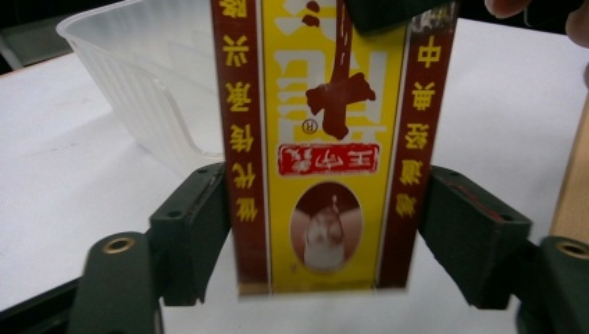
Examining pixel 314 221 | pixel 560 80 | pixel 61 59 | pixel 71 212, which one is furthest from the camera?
pixel 61 59

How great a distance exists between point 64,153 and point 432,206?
0.275 meters

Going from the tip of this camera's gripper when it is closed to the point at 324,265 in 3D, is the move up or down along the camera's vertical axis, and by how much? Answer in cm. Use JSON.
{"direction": "down", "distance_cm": 2.1}

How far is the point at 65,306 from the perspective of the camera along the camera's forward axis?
5.6cm

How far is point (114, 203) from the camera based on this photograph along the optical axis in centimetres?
20.4

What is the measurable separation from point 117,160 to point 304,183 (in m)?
0.210

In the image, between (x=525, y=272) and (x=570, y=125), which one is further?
(x=570, y=125)

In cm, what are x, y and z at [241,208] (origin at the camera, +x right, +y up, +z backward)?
(-1.4, -1.1, -8.1)

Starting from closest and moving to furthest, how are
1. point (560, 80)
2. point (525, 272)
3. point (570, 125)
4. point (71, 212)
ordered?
point (525, 272)
point (71, 212)
point (570, 125)
point (560, 80)

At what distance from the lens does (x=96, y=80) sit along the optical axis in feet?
0.649

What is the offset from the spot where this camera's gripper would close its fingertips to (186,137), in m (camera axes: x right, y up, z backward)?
(-0.064, 0.023, -0.038)

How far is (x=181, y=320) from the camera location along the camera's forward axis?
0.151 meters

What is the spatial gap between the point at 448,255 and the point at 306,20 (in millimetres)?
69

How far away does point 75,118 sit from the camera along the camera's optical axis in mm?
276

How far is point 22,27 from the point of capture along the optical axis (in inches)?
49.58

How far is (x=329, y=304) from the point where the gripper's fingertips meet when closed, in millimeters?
75

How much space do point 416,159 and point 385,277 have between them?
0.038 meters

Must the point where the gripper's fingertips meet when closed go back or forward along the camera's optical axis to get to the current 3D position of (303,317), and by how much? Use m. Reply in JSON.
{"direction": "forward", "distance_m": 0.037}

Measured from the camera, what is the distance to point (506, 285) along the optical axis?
6.6cm

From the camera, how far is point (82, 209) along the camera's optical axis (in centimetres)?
20.1

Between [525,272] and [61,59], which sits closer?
[525,272]

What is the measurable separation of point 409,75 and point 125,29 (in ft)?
0.724

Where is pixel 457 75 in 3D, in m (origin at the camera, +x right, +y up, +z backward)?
(0.172, 0.097, -0.317)

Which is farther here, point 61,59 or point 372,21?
point 61,59

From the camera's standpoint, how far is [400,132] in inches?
2.98

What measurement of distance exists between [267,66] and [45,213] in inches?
8.40

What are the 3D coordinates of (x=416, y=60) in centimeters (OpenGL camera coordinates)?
(2.8, 2.5, -6.9)
